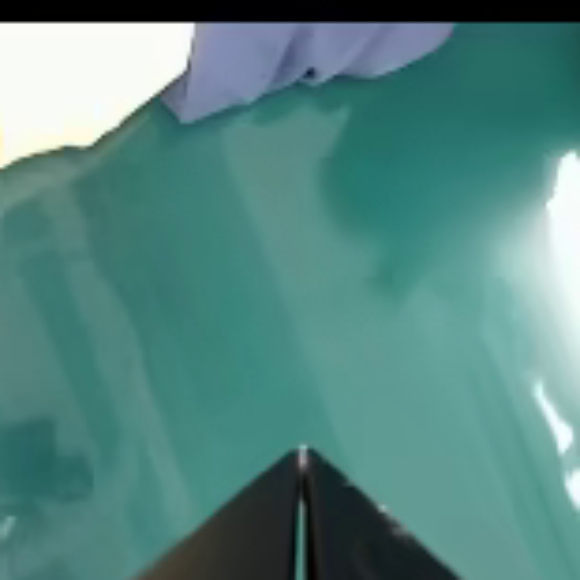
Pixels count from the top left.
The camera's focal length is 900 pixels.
Which is closer to the camera if you compare the surface at (181, 469) and the surface at (495, 54)? Reply in plain English.
Answer:
The surface at (181, 469) is closer to the camera.
distance the surface at (188, 402) and the surface at (495, 54)
Answer in millimeters. Reply in plain English.
Answer:
roughly 286 millimetres
Can you tell how far the surface at (188, 402) is from the camera, in millimeters? Reply in plain English.
Answer:
Its depth is about 457 millimetres.
Estimate the distance between the camera and the surface at (192, 110). Answer in millimeters. Reply in plain English.
Answer:
Somewhere near 461 millimetres.
What depth would a depth sensor at the camera report for the surface at (61, 469), in millimeters? Reply in plain English.
Answer:
That's 431 millimetres.
Estimate depth: the surface at (290, 129). Answer in millimeters. Reply in plain English.
Answer:
It's about 502 millimetres away.
